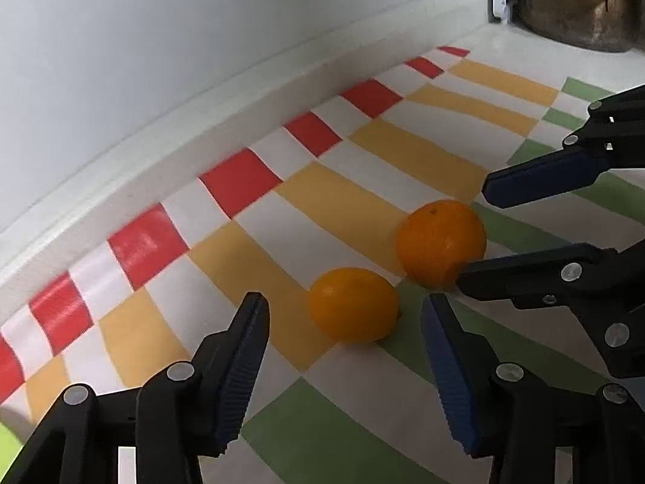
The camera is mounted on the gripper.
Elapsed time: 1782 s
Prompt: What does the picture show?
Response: Dark gripper fingers are near two round fruits on a colourful patterned cloth beside a white wall.

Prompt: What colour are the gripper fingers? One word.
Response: Black

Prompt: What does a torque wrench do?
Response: It tightens a bolt or nut to a set torque.

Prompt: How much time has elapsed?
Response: 1782 s

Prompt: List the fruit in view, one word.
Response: Oranges

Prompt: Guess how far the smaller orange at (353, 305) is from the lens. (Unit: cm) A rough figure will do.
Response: 14 cm

